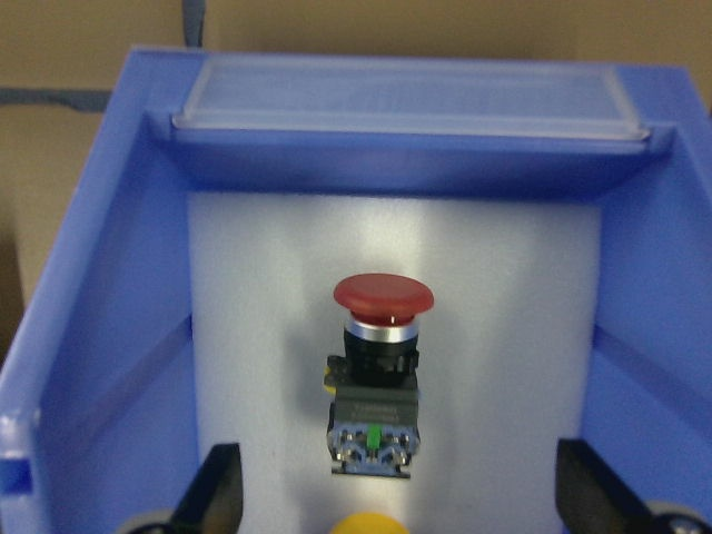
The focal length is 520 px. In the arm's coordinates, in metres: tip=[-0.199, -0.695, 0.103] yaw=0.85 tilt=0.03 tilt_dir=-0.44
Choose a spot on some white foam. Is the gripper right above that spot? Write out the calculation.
White foam: at (510, 269)
Going straight down, the gripper lands at: (388, 403)
Gap right in the image ~ 0.054 m
Gap up in the image ~ 0.046 m
Image right, in the arm's axes = (cos(yaw), sin(yaw)) = (cos(0.85), sin(0.85)) = (0.660, 0.751)
Image up, in the arm's axes = (-sin(yaw), cos(yaw)) = (-0.751, 0.660)
Move = gap right * image right + gap up * image up = 0.054 * (0.660, 0.751) + 0.046 * (-0.751, 0.660) = (0.001, 0.071) m
Goal = tip + move = (-0.199, -0.695) + (0.001, 0.071) = (-0.198, -0.624) m
Length of the move = sqrt(0.001**2 + 0.071**2) = 0.071 m
Lined up (within 0.02 m)? 0.071 >= 0.02, so no
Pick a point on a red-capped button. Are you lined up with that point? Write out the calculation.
Red-capped button: at (379, 299)
Going straight down, the gripper lands at: (388, 403)
Gap right in the image ~ -0.002 m
Gap up in the image ~ 0.041 m
Image right, in the arm's axes = (cos(yaw), sin(yaw)) = (cos(0.85), sin(0.85)) = (0.660, 0.751)
Image up, in the arm's axes = (-sin(yaw), cos(yaw)) = (-0.751, 0.660)
Move = gap right * image right + gap up * image up = -0.002 * (0.660, 0.751) + 0.041 * (-0.751, 0.660) = (-0.032, 0.026) m
Goal = tip + move = (-0.199, -0.695) + (-0.032, 0.026) = (-0.231, -0.669) m
Length of the move = sqrt((-0.032)**2 + 0.026**2) = 0.041 m
Lined up (within 0.02 m)? 0.041 >= 0.02, so no
